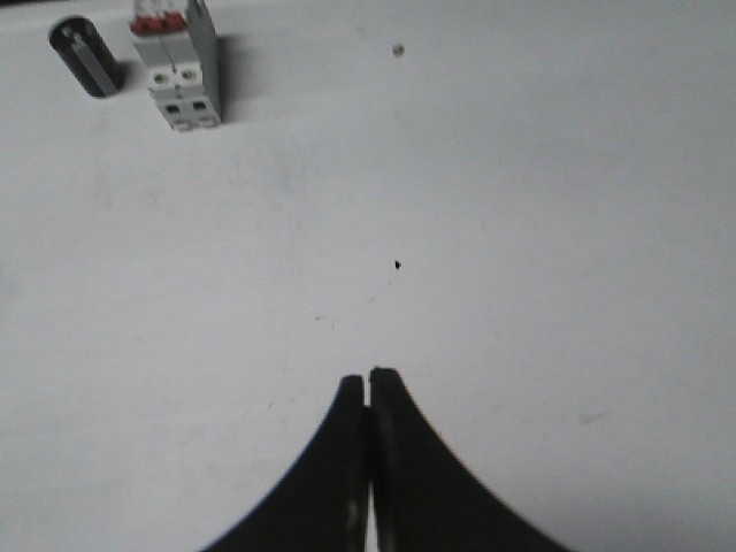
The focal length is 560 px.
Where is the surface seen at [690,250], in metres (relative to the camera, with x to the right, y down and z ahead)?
(0.201, -0.008, 0.352)

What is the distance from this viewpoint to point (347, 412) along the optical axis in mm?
95

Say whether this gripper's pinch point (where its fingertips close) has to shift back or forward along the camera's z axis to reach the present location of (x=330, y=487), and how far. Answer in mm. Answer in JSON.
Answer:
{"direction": "back", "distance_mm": 42}

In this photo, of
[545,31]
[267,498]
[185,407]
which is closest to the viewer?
[267,498]

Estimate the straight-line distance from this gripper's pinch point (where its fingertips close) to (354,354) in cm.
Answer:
21.5

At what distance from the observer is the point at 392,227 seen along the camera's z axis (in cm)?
36.5

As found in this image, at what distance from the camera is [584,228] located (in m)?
0.361

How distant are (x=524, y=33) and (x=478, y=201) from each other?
5.94 inches

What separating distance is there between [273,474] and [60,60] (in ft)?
1.124

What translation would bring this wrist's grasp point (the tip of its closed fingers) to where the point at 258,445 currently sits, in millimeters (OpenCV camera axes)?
(-61, 68, 195)

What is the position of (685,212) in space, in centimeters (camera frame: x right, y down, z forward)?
(20.4, -3.2, 36.3)

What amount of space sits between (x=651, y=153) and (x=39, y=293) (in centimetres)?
40.4

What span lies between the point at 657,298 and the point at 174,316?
0.950 feet

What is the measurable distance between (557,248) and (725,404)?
123mm

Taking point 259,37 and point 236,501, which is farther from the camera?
point 259,37

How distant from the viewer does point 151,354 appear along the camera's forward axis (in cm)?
33.5

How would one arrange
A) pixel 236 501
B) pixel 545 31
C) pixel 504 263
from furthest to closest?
pixel 545 31 > pixel 504 263 > pixel 236 501

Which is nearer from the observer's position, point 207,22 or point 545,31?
point 207,22

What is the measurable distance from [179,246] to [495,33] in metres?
0.278

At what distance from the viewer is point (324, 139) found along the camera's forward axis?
39.6cm

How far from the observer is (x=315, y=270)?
0.354m

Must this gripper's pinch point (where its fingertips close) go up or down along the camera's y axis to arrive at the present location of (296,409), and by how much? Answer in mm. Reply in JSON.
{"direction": "down", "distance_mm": 51}

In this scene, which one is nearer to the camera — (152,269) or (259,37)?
(152,269)

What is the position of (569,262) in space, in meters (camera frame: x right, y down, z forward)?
(0.127, 0.000, 0.351)

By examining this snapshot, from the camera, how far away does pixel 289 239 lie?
0.364 meters

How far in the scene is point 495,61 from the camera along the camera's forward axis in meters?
0.419

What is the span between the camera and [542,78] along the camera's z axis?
0.412m
